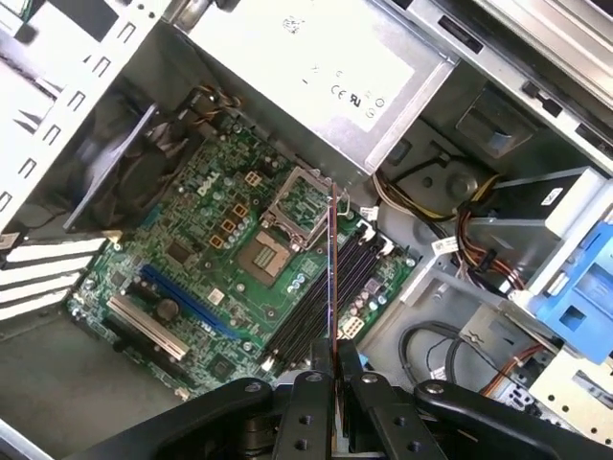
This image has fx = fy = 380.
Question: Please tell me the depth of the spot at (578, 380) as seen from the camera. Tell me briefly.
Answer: That's 0.210 m.

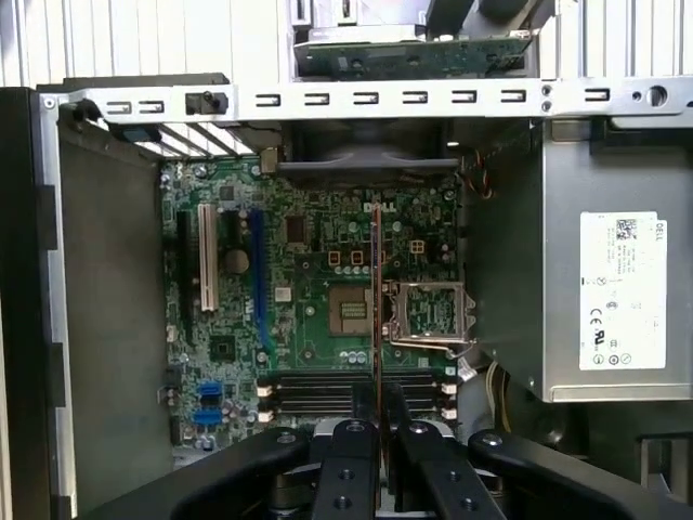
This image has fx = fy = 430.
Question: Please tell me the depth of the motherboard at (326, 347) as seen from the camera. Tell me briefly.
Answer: That's 0.358 m.

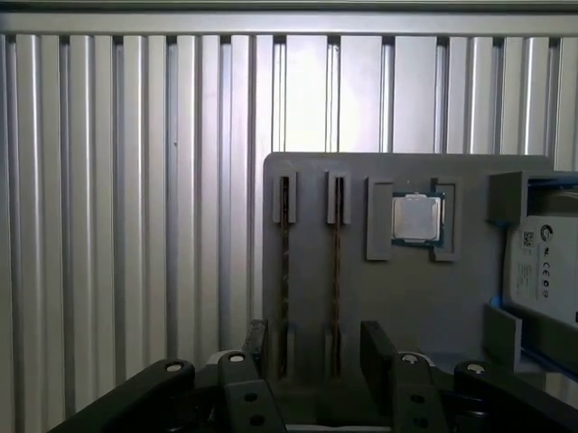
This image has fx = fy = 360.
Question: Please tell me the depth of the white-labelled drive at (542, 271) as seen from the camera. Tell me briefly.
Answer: That's 0.212 m.

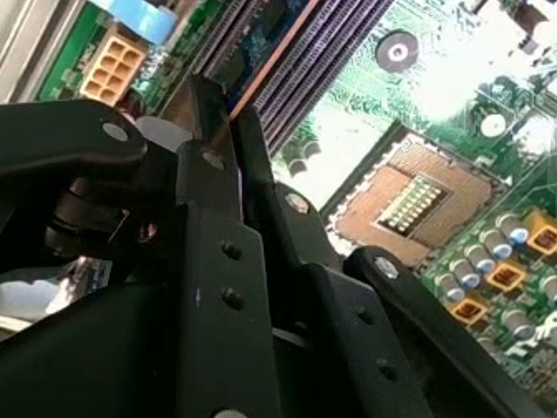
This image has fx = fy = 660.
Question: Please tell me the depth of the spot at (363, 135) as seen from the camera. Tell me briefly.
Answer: That's 0.198 m.

